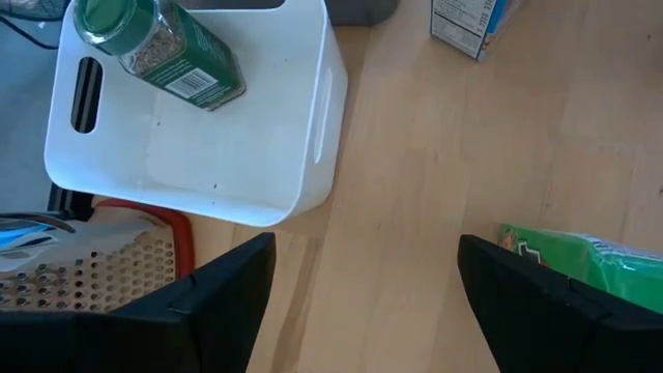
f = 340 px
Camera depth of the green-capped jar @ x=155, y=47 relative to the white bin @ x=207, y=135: closer.
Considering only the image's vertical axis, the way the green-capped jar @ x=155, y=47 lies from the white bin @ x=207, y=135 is up.
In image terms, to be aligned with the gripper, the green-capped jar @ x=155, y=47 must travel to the right.
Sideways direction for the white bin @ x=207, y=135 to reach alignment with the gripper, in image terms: right.
